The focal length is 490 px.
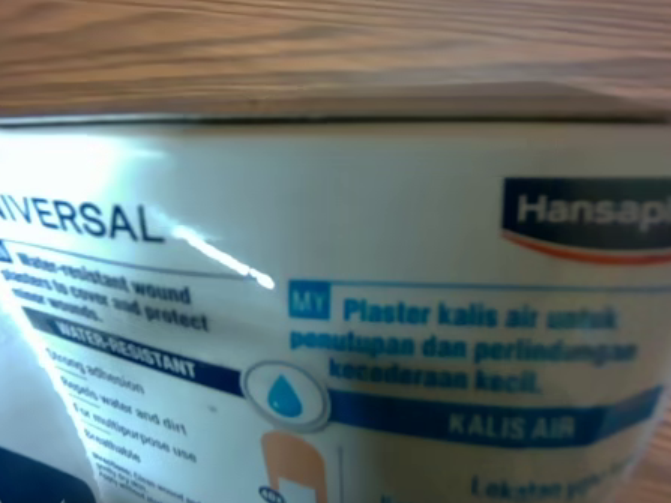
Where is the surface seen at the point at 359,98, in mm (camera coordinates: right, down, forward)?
(13, -85, 273)

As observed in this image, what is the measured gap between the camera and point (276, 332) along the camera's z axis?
0.159 ft

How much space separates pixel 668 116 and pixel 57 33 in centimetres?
34.8

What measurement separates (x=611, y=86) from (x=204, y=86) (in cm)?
21.5

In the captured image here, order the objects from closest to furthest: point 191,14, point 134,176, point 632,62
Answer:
point 134,176 < point 632,62 < point 191,14

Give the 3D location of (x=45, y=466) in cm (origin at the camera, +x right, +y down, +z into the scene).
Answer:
(-3.9, 2.9, 6.0)

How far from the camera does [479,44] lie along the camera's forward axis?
266 millimetres

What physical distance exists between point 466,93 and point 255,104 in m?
0.115

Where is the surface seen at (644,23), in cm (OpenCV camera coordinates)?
(15.0, -11.2, 25.8)

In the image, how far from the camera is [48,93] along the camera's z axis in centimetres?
29.3

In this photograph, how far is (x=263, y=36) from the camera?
27.8 cm

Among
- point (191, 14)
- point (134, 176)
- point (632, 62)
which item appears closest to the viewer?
point (134, 176)

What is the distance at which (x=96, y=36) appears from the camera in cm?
28.9

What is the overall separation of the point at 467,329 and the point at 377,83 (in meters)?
0.245

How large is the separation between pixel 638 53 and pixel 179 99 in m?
0.243

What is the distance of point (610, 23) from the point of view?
25.9 cm

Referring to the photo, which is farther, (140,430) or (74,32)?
(74,32)

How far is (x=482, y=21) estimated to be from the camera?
0.265 m

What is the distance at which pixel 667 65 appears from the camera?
25.7 centimetres

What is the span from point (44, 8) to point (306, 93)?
0.185 meters

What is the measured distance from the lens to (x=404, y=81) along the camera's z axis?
270mm

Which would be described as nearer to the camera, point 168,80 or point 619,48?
point 619,48

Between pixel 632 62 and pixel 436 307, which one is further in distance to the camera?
pixel 632 62
